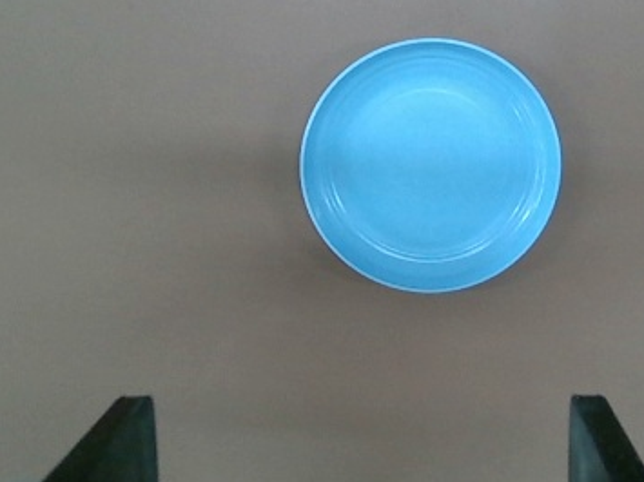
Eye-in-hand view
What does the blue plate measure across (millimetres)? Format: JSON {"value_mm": 196}
